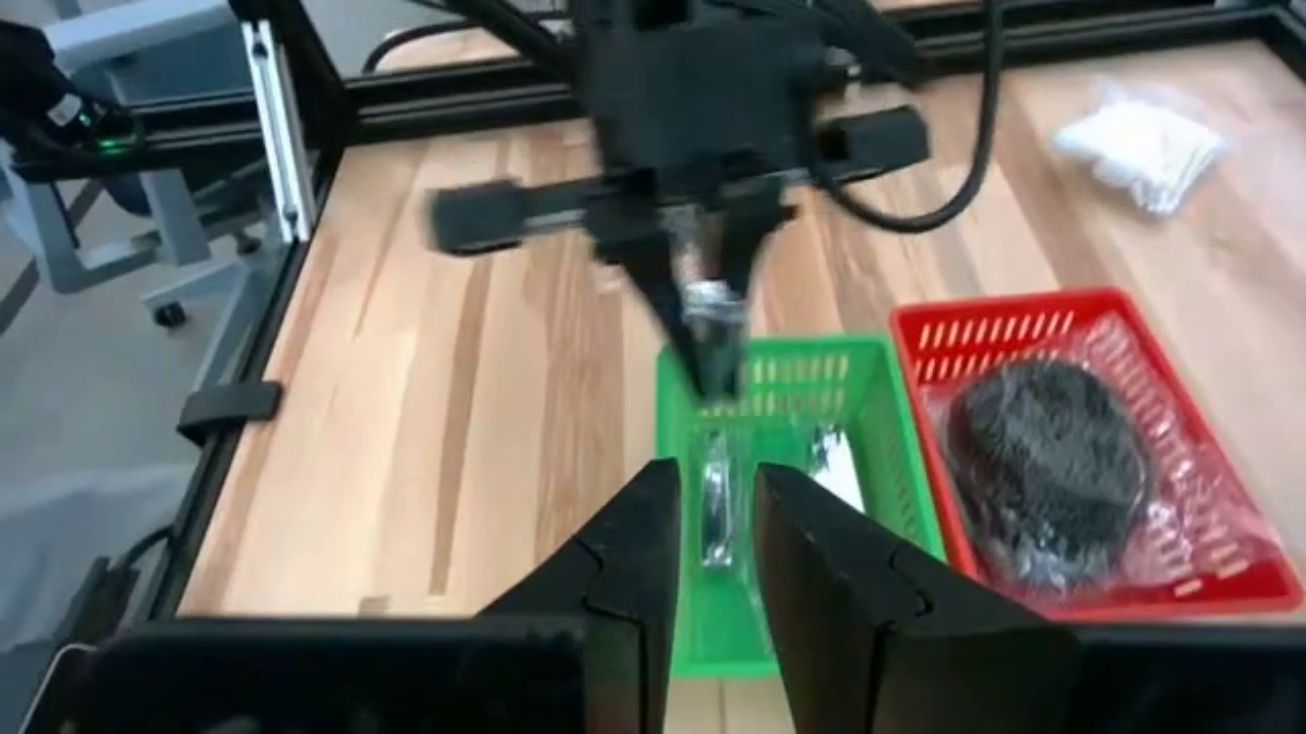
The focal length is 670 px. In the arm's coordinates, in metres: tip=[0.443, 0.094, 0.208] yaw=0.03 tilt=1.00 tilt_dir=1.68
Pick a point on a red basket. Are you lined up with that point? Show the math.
Red basket: at (945, 353)
Where the gripper would land if it went straight down: (734, 716)
Offset right in the image ≈ 0.121 m
Offset up in the image ≈ 0.161 m
Image right, in the arm's axes = (cos(yaw), sin(yaw)) = (cos(0.03), sin(0.03)) = (1.000, 0.030)
Image up, in the arm's axes = (-sin(yaw), cos(yaw)) = (-0.030, 1.000)
Move = offset right × image right + offset up × image up = 0.121 × (1.000, 0.030) + 0.161 × (-0.030, 1.000) = (0.116, 0.165) m
Target = tip + move = (0.443, 0.094) + (0.116, 0.165) = (0.559, 0.259) m
Distance to move = √(0.116² + 0.165²) = 0.202 m
Lined up (within 0.02 m)? 0.202 ≥ 0.02, so no
